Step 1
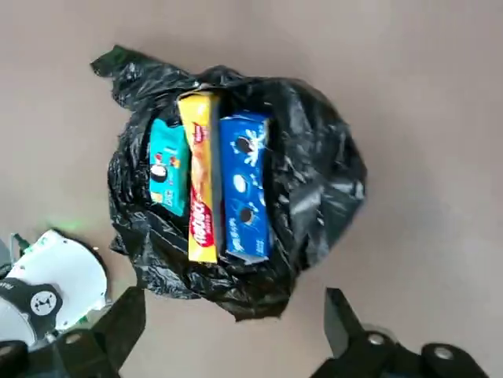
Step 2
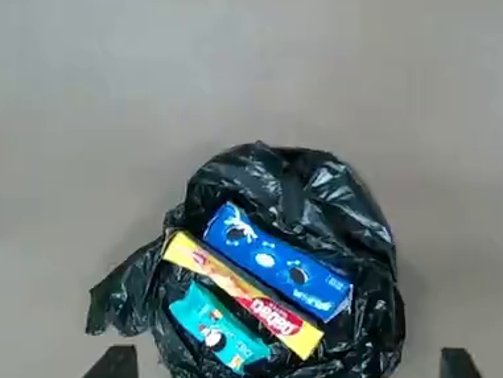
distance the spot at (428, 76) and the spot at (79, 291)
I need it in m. 0.522 m
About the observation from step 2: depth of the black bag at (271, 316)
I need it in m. 0.568 m
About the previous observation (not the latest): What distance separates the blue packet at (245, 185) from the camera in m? 0.351 m
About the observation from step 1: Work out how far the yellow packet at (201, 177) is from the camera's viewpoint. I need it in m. 0.328 m
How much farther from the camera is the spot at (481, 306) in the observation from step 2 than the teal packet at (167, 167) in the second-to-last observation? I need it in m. 0.211 m
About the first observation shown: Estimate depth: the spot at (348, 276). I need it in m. 0.428 m
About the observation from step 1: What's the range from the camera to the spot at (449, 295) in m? 0.392 m
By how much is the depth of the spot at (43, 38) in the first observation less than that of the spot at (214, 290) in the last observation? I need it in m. 0.234 m
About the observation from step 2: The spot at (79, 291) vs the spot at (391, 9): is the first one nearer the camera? nope
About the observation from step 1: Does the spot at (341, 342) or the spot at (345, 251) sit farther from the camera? the spot at (345, 251)
